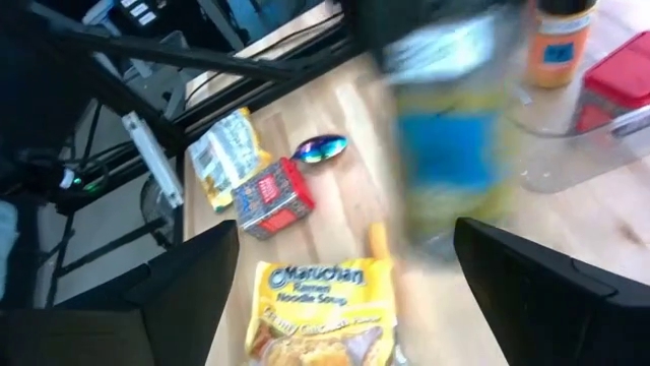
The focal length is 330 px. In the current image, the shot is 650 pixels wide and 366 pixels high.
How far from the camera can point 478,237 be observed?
102 mm

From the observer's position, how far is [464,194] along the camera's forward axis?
0.105 m

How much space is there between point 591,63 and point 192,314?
0.438m

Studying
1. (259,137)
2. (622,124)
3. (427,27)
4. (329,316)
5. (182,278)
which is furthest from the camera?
(259,137)

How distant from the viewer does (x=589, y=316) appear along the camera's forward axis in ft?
0.210

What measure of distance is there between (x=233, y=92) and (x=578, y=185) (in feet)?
1.598

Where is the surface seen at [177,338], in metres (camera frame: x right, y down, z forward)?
(-0.032, 0.034, 0.071)

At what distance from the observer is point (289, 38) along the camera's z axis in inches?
23.22

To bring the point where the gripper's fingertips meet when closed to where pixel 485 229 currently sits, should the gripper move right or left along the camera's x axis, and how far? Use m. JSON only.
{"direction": "right", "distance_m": 0.039}

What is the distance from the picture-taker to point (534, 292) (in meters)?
0.078

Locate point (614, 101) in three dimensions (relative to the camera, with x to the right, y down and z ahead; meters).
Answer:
(0.212, -0.058, 0.239)

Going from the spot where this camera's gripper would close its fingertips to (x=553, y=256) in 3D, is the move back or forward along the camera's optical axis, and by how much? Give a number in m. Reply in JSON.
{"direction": "back", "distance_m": 0.029}

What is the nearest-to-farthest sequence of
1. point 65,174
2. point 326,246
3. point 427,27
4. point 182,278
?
1. point 182,278
2. point 427,27
3. point 326,246
4. point 65,174

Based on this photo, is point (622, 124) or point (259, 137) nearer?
point (622, 124)

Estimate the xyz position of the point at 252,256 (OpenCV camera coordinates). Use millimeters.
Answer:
(-86, 91, 401)

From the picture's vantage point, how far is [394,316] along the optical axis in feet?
0.942

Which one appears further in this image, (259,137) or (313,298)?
(259,137)

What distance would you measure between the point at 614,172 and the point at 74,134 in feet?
11.199

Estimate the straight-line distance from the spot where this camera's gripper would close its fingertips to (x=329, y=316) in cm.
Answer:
20.7

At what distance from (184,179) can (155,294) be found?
1.644 feet

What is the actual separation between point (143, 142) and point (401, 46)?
48.6cm

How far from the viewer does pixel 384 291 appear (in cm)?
29.2

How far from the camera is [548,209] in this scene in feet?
0.963

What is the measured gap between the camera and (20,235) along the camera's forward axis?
79.76 inches

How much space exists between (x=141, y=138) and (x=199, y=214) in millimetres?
143

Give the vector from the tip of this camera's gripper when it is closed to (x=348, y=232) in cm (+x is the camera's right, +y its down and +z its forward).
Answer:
(1.8, 3.7, 25.5)

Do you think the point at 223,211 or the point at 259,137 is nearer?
the point at 223,211
